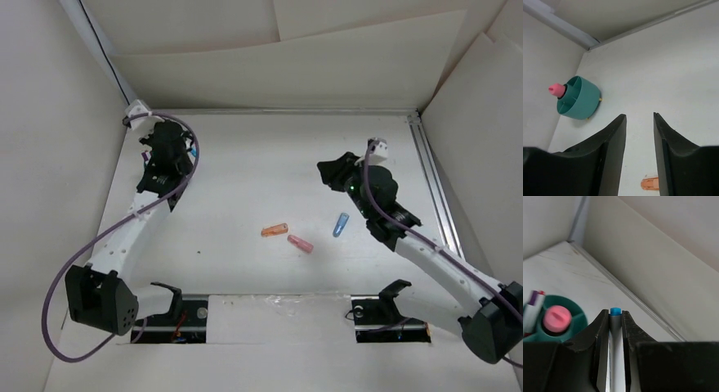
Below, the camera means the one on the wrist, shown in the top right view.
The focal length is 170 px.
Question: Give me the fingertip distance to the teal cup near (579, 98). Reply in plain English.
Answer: The teal cup near (579, 98) sits 432 mm from the gripper's fingertips.

